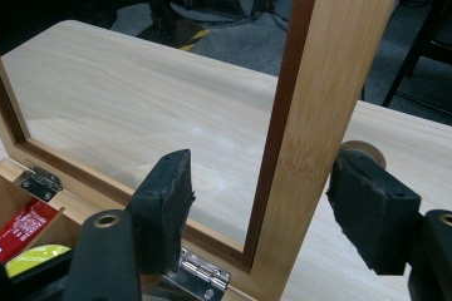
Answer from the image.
Prompt: Work out how far the hinge seen at column 42, row 184 is from the camera's viewpoint. Round it.
Response: 20 centimetres

Prompt: the hinge seen at column 42, row 184 how wide
Round it.
Response: 2 centimetres

